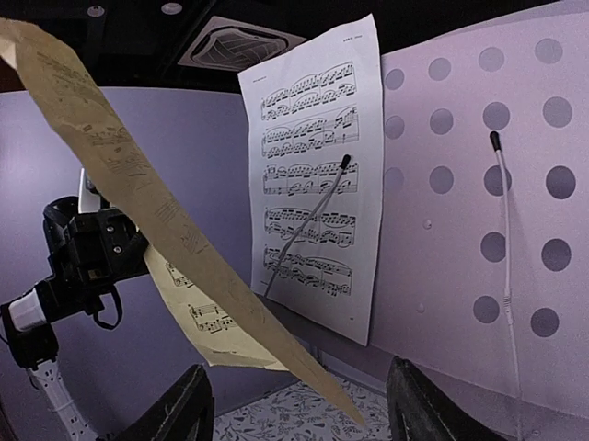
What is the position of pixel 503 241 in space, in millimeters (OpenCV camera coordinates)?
(131, 14, 168)

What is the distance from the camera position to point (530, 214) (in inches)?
6.01

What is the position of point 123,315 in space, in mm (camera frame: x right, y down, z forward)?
(-439, 247, 691)

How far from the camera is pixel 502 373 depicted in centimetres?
16.2

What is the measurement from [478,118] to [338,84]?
0.469 ft

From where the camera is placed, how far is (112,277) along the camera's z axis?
0.255 meters

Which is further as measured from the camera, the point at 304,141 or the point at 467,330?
the point at 304,141

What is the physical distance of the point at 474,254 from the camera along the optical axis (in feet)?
0.606

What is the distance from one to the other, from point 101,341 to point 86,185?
1.897ft

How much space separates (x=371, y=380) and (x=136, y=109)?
1.018 meters

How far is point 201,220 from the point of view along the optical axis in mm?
823

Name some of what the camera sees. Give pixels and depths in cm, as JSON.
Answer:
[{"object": "white sheet", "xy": [317, 175], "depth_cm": 31.0}]

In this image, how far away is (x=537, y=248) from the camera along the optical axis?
14.9cm

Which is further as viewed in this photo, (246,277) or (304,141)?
(246,277)

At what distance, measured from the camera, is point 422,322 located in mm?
216

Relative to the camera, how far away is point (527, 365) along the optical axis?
148mm

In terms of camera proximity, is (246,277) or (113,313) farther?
(246,277)

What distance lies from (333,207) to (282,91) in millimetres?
152
